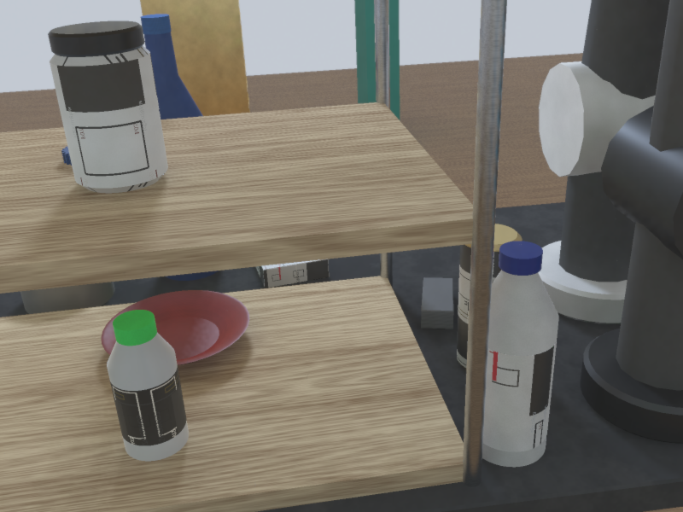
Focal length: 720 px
> How far is the block at (437,303) from where the picture was taken (m)?
0.746
> what is distance of the plate at (190,322) to the camera
In m, please.
0.733
> Camera distance of the bottle at (146,388) (m)?
0.526
> Would you say the jar at (108,105) lies more than 0.4 meters from where the camera is? Return a boolean.
true
> So is the point at (536,419) further from the camera than 1.2 meters, would you say? Return a boolean.
false
> How far from the plate at (190,322) is the jar at (108,105) (m)?
0.298
